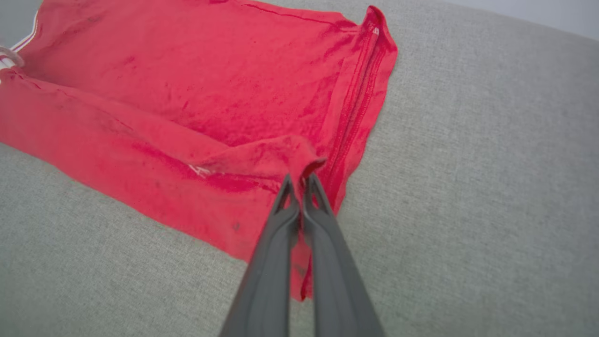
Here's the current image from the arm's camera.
Query: Depth to the surface at column 440, row 151, please.
Result: Estimated at 17.3 cm.
Query: Which is the far one, the surface at column 405, row 161 or the surface at column 263, row 89?
Result: It's the surface at column 263, row 89.
Query: Does the surface at column 383, row 263 lie farther from the camera than the surface at column 191, row 171? Answer yes or no.
Result: no
Query: How far back from the lens is the surface at column 535, row 171?
Result: Maybe 16.4 cm.
Query: what is distance of the surface at column 227, row 208 to the camera
Result: It's 16.0 cm away.
